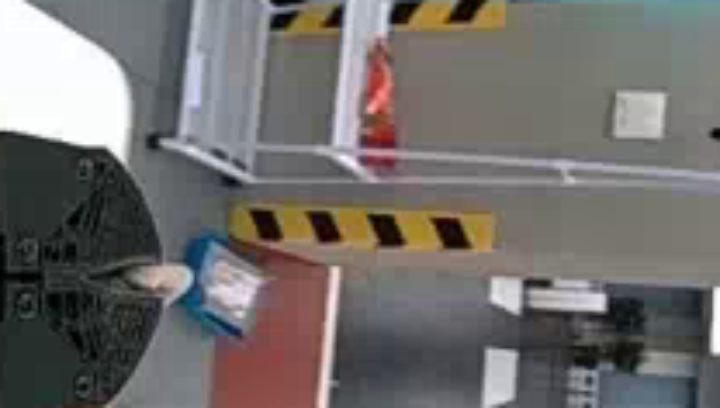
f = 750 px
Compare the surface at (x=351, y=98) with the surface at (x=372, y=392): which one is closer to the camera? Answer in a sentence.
Comparing how far the surface at (x=351, y=98) and the surface at (x=372, y=392) are from the camera, the nearer is the surface at (x=351, y=98).
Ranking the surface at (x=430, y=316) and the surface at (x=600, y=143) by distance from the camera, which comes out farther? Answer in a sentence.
Comparing the surface at (x=430, y=316) with the surface at (x=600, y=143), the object at greater depth is the surface at (x=430, y=316).
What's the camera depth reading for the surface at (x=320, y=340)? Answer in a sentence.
The z-distance from the camera to the surface at (x=320, y=340) is 9.9 feet.
